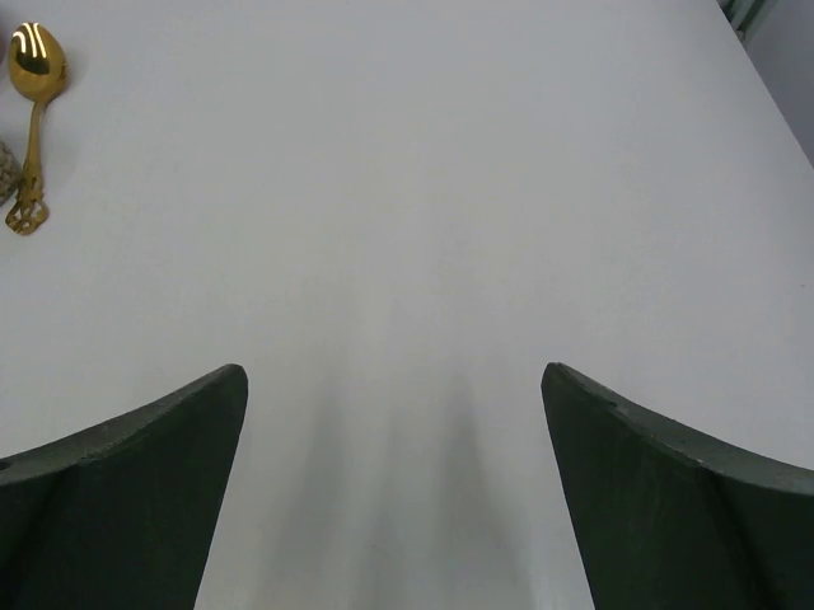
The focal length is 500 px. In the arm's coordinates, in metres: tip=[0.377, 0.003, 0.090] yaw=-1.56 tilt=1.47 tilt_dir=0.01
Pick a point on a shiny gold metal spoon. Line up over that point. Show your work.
Shiny gold metal spoon: pixel (38, 66)
Going straight down, the gripper lands at: (392, 455)
Offset right in the picture ~ -0.225 m
Offset up in the picture ~ 0.230 m
Picture right, in the arm's axes = (cos(yaw), sin(yaw)) = (cos(-1.56), sin(-1.56)) = (0.011, -1.000)
Picture up, in the arm's axes = (-sin(yaw), cos(yaw)) = (1.000, 0.011)
Move = offset right * picture right + offset up * picture up = -0.225 * (0.011, -1.000) + 0.230 * (1.000, 0.011) = (0.228, 0.228) m
New position = tip + move = (0.377, 0.003) + (0.228, 0.228) = (0.605, 0.231) m
Length of the move = sqrt(0.228**2 + 0.228**2) = 0.322 m
Already lined up (within 0.02 m)? 0.322 >= 0.02, so no
